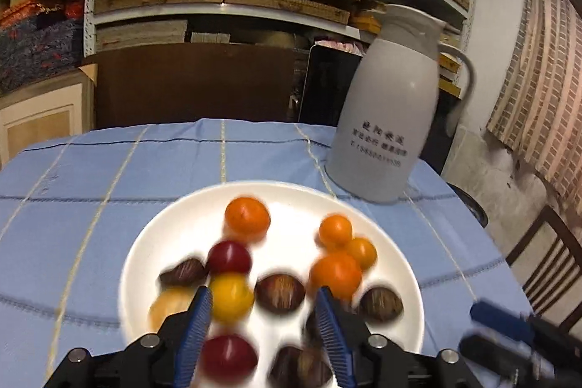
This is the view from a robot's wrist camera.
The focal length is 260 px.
Operator: If the gripper were directly over the white jug but should be over the dark brown fruit @ x=279, y=294, which way should it shift to correct the error, right or left?
(a) right (b) left
Robot: b
Operator: Which one, the dark brown fruit @ x=279, y=294 or the white jug, is not the leftmost of the two?
(a) the dark brown fruit (b) the white jug
Robot: b
Operator: To bring the camera into contact with one of the white jug or the cherry tomato @ x=228, y=359, which needs less travel?
(a) the cherry tomato (b) the white jug
Robot: a
Operator: If the camera may only move in a straight line, which of the cherry tomato @ x=228, y=359 or the white jug is the shorter trip to bump?
(a) the white jug (b) the cherry tomato
Robot: b
Operator: Were the photo reflected across its horizontal midline, where would the blue cloth @ x=434, y=208 end up, right or left?
(a) left (b) right
Robot: b
